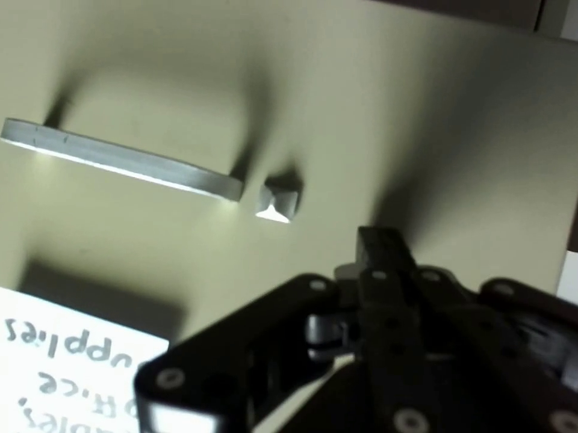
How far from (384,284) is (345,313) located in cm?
1.3

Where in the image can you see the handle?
[122,160]

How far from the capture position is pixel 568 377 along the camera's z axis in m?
0.104

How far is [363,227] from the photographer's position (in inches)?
6.50

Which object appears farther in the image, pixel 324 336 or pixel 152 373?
pixel 324 336

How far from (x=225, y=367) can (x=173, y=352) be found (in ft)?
0.040

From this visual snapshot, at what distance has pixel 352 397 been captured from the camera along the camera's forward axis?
8.4 centimetres

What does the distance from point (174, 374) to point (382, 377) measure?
4.0 cm

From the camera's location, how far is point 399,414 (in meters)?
0.069

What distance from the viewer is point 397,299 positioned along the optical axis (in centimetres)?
11.0

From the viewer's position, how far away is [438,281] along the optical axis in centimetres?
12.4

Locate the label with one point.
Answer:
(64, 373)

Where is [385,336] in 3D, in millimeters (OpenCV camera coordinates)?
(20, 25, 92)

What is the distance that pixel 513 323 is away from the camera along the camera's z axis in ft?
0.367

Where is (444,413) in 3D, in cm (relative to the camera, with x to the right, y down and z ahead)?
(2.6, 3.3, 7.4)

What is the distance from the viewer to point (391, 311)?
101mm

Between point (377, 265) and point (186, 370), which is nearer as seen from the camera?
point (186, 370)

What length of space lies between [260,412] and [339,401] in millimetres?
22
